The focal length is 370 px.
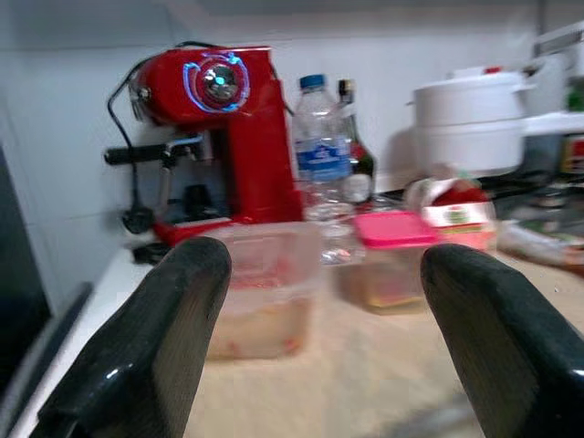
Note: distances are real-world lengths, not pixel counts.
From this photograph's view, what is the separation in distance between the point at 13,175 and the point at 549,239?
0.79 metres

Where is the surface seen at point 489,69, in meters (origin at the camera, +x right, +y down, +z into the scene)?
(0.368, -0.289, 0.703)

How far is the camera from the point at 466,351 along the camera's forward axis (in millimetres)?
80

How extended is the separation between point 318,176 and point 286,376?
9.42 inches

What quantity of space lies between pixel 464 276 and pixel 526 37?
1.07 meters

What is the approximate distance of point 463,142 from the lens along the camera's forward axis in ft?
2.15

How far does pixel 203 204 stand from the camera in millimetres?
634

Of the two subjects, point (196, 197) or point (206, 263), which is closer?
point (206, 263)

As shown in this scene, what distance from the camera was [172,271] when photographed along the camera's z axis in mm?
75

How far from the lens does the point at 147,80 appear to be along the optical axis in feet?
1.64

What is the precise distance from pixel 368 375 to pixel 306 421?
0.05 m

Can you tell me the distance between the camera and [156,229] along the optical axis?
57.1 centimetres

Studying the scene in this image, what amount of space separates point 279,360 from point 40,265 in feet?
1.98

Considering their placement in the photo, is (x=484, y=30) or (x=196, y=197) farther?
(x=484, y=30)

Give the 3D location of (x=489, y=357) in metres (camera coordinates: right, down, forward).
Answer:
(0.036, 0.026, 0.070)

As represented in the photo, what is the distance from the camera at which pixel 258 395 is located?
23.5 centimetres

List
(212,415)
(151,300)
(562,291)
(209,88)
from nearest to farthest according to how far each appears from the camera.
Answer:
1. (151,300)
2. (212,415)
3. (562,291)
4. (209,88)

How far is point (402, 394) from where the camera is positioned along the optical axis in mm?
232

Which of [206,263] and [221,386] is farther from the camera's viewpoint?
[221,386]

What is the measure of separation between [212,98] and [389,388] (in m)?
0.42

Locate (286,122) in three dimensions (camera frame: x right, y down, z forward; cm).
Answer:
(-1.5, -14.7, 55.7)

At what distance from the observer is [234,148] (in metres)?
0.54

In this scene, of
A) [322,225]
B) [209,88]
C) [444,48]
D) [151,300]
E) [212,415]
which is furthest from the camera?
[444,48]
